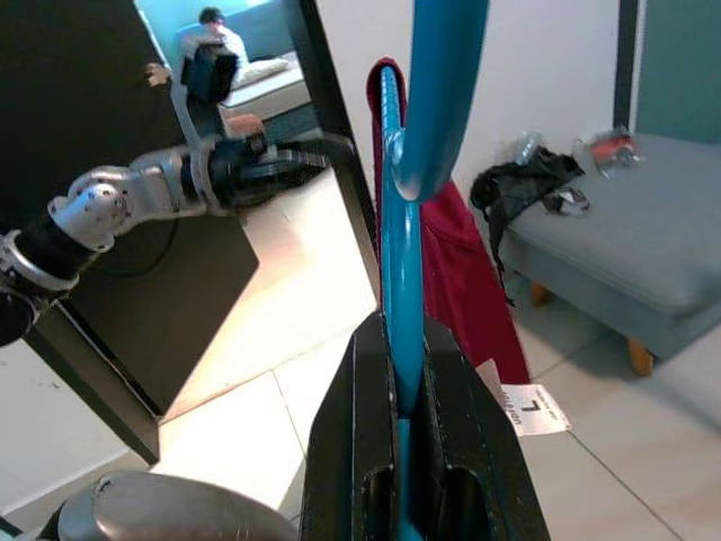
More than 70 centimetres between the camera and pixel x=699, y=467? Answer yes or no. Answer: yes
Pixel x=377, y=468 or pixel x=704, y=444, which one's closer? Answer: pixel x=377, y=468
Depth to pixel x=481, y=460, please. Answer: 6.4 centimetres
